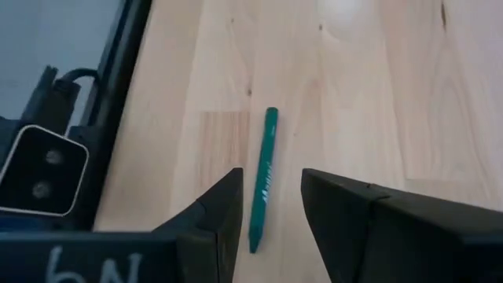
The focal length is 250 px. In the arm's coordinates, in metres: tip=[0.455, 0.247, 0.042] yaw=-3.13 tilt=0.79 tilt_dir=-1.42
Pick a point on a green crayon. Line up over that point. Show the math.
Green crayon: pixel (263, 178)
Spot straight below the gripper: (279, 203)
Gap right in the image ≈ -0.009 m
Gap up in the image ≈ 0.015 m
Image right, in the arm's axes = (cos(yaw), sin(yaw)) = (cos(-3.13), sin(-3.13)) = (-1.000, -0.012)
Image up, in the arm's axes = (-sin(yaw), cos(yaw)) = (0.012, -1.000)
Move = gap right × image right + gap up × image up = -0.009 × (-1.000, -0.012) + 0.015 × (0.012, -1.000) = (0.009, -0.015) m
Goal = tip + move = (0.455, 0.247) + (0.009, -0.015) = (0.464, 0.232) m
Length of the move = √(0.009² + (-0.015)²) = 0.017 m
Already lined up (within 0.02 m)? 0.017 < 0.02, so yes
